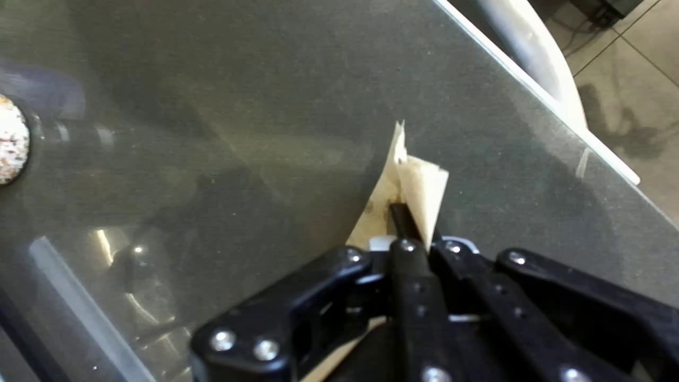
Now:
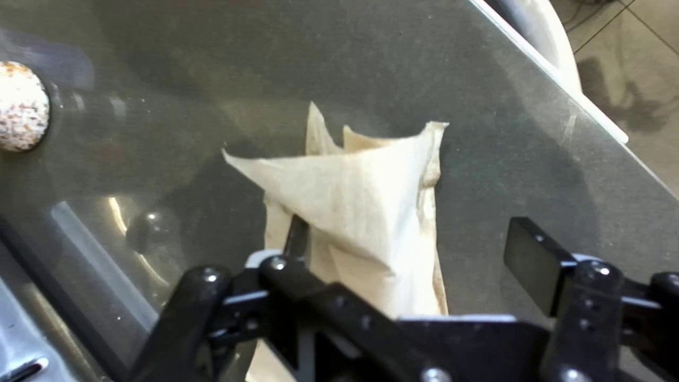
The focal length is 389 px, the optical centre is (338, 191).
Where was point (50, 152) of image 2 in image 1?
[28, 187]
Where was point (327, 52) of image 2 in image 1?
[322, 87]
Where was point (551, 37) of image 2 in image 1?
[553, 71]
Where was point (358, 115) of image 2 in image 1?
[354, 154]
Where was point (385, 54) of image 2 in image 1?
[383, 91]
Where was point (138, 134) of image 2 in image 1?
[122, 169]
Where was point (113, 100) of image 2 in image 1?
[100, 132]
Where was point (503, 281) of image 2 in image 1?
hidden
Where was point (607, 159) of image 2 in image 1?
[621, 205]
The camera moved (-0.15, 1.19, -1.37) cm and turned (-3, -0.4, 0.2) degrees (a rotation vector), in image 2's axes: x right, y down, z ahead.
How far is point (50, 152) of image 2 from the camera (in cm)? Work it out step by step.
In image 1: (28, 187)
Lens distortion: small
Corrected for the turn = (28, 187) rotated by (3, 0.4, -0.2) degrees = (32, 168)
Shift in x = 32 - 50 = -18 px
Pixels from centre = 32 - 338 = -306 px
Depth = (focal length * move right - pixels from centre * move ahead) / shift = (389 * (-0.15) - (-306) * (-1.37)) / (-18) = (-58.35 - 419.22) / (-18) = -477.57 / (-18) = 26.5 cm
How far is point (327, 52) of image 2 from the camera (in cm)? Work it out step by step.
In image 1: (322, 87)
Lens distortion: small
Corrected for the turn = (322, 87) rotated by (3, 0.4, -0.2) degrees = (324, 65)
Shift in y = 65 - 52 = 13 px
Pixels from centre = 65 - 191 = -126 px
Depth = (focal length * move down - pixels from centre * move ahead) / shift = (389 * 1.19 - (-126) * (-1.37)) / 13 = (462.91 - 172.62) / 13 = 290.29 / 13 = 22.3 cm
